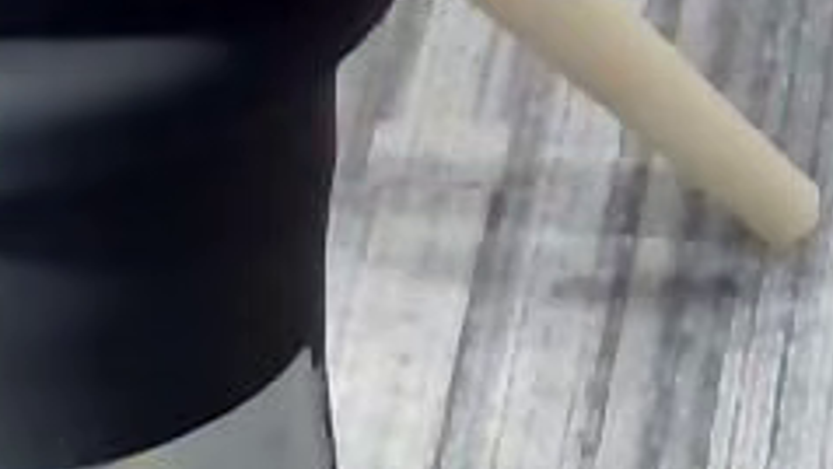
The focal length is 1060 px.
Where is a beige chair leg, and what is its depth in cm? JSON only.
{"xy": [586, 33], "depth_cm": 25.8}
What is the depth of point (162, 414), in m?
0.054
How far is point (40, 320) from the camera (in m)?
0.050
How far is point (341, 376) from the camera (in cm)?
43.0
